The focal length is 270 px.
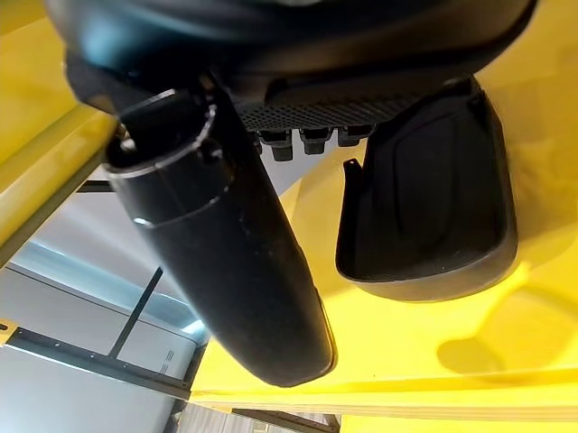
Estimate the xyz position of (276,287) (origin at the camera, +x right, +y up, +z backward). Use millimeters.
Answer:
(-3, -15, -62)

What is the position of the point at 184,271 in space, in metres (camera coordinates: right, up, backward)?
(-0.022, -0.010, -0.057)

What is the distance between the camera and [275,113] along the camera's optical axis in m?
0.07

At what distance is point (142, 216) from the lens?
52 millimetres

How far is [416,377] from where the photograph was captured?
0.19 metres

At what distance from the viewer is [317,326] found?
0.07 metres

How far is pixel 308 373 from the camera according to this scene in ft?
0.24

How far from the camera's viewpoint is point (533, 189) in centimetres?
18.9

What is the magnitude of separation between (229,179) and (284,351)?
0.146 ft

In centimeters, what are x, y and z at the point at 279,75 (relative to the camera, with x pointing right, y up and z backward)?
(-0.2, 2.7, -5.1)

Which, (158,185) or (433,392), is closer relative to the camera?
(158,185)

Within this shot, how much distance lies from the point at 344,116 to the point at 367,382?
227 millimetres

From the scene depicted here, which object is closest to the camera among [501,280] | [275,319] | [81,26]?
[81,26]

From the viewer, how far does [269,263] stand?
0.06 meters

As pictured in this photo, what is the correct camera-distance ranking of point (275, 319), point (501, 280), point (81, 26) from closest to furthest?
point (81, 26) < point (275, 319) < point (501, 280)

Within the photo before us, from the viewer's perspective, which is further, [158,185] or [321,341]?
[321,341]

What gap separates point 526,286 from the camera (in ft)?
0.54

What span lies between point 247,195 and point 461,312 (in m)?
0.20

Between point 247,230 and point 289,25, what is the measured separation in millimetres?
36

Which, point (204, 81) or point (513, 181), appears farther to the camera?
point (513, 181)

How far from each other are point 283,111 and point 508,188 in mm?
197

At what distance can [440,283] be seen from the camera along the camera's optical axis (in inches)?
7.47

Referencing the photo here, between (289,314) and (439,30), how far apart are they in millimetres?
62
